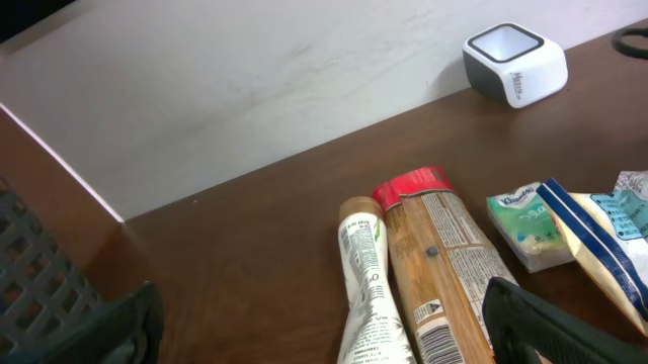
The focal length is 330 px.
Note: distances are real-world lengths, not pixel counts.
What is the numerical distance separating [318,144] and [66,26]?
0.46m

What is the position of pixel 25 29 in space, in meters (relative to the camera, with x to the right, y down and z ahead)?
(-0.487, -0.249, 0.530)

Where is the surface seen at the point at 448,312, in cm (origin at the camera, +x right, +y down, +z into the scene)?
(8.2, 8.7, 21.9)

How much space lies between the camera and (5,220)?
306 millimetres

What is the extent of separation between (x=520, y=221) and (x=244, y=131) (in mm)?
490

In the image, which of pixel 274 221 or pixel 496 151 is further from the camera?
pixel 274 221

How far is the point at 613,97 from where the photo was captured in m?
0.39

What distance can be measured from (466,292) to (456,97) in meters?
0.43

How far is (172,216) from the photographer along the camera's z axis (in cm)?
63.9

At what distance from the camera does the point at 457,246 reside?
259 millimetres

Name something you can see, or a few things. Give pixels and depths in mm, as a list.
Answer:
- white barcode scanner [514,62]: 434 mm
- cream tube [363,273]: 266 mm
- orange-brown packet [446,252]: 258 mm

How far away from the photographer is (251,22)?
0.52 metres

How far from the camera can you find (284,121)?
2.001 ft

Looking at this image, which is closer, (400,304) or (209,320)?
(400,304)

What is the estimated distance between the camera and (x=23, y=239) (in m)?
0.32

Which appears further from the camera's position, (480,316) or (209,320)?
(209,320)

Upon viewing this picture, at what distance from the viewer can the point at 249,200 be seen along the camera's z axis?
559 mm

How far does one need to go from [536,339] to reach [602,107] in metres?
0.43
